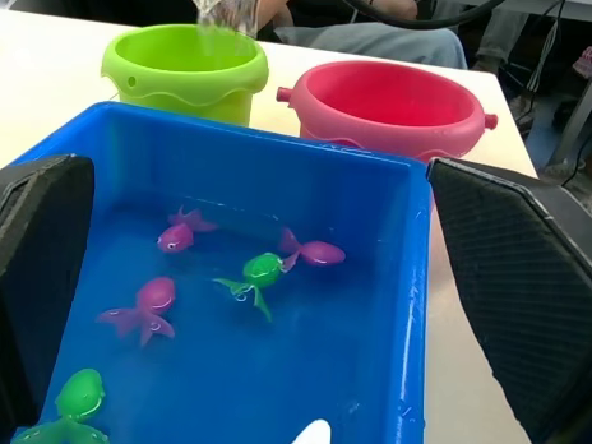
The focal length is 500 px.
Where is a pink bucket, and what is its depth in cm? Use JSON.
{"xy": [389, 109], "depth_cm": 36.6}
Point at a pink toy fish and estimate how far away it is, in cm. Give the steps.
Pixel: (179, 236)
Endpoints: (159, 244), (201, 216)
Size in the image = sqrt((201 - 159)**2 + (244 - 216)**2) = 50 px
Real size ~ 3.2 cm
Distance = focal length * real size / size in the image = 500 * 3.2 / 50 = 32.0 cm
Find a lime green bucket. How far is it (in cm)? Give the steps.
Pixel: (225, 74)
Endpoints: (106, 52), (266, 84)
Size in the image = sqrt((266 - 106)**2 + (84 - 52)**2) = 163 px
Real size ~ 10.9 cm
Distance = focal length * real size / size in the image = 500 * 10.9 / 163 = 33.4 cm
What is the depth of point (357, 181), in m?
0.261
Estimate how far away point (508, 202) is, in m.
0.073
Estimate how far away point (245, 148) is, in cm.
27.4
